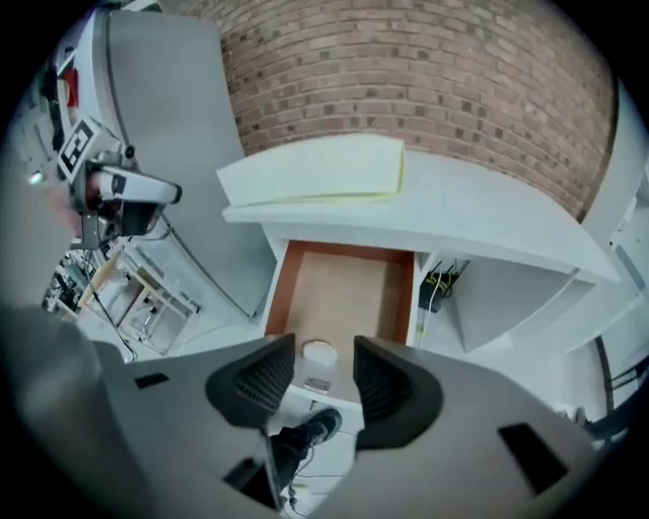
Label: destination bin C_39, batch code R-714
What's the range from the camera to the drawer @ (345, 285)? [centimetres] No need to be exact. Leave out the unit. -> 39
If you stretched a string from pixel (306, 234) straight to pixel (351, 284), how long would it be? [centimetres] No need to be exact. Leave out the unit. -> 19
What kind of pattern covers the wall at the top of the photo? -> It has a pattern of reddish-brown bricks in rows, with some darker bricks scattered among them.
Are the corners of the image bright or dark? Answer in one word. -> Dark
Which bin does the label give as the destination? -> The label gives the destination bin as C_39.
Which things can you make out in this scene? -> There is an open drawer, a white piece of furniture, a brick wall, a grey panel, a person's shoe, some cables and another device with a square black-and-white marker.
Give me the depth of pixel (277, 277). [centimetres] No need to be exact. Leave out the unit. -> 32
